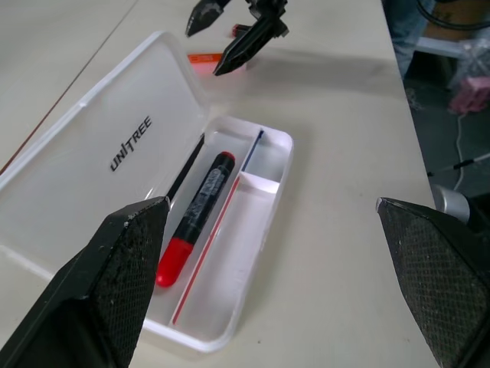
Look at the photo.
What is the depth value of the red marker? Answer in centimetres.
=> Close to 23.0 centimeters.
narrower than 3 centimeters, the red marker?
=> yes
